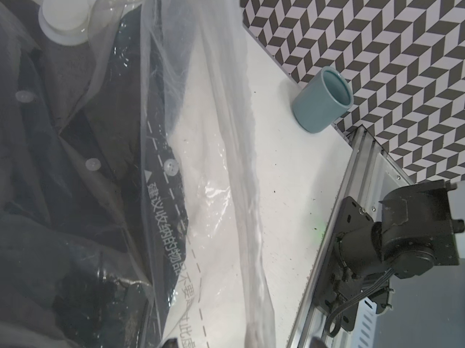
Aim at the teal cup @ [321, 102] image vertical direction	up
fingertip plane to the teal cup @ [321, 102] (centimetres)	35.4
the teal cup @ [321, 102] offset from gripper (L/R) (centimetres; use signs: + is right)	15.9
